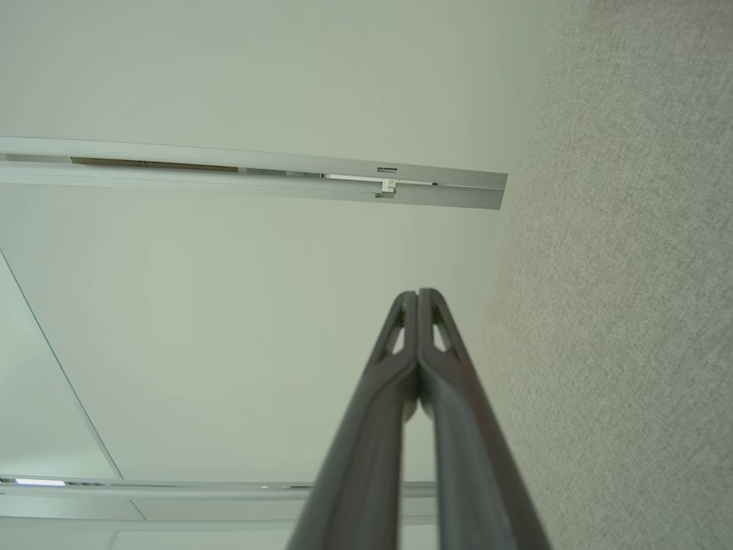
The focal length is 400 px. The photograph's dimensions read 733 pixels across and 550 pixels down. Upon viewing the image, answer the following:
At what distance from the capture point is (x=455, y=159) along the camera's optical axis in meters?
0.715

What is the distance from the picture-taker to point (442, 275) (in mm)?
867

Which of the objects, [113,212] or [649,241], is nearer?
[649,241]

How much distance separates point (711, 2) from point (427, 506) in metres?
1.402

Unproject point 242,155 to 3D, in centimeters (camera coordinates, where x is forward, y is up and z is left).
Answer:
(72.5, 21.3, 21.9)

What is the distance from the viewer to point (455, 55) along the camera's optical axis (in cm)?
62.0

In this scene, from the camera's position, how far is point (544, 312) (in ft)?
0.936

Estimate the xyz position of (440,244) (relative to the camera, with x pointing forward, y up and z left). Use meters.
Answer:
(0.822, 0.063, -0.155)

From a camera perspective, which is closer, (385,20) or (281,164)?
(385,20)

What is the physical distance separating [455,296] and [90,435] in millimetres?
1109

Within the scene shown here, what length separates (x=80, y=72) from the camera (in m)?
0.660

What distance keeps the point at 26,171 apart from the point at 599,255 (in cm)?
94.3

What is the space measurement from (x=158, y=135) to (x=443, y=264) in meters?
0.586

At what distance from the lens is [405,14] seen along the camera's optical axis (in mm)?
591

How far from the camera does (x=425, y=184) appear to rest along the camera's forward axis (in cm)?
74.9

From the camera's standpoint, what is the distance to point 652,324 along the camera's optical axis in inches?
6.96

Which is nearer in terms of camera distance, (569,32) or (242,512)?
(569,32)

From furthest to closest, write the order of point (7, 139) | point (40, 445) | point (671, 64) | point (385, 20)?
point (40, 445), point (7, 139), point (385, 20), point (671, 64)

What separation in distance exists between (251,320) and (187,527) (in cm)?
92.6

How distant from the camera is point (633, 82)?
197mm

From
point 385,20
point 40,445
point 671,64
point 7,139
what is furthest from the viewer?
point 40,445

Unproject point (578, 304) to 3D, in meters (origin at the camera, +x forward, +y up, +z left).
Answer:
(0.240, -0.019, -0.134)

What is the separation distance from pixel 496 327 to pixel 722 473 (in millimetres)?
253
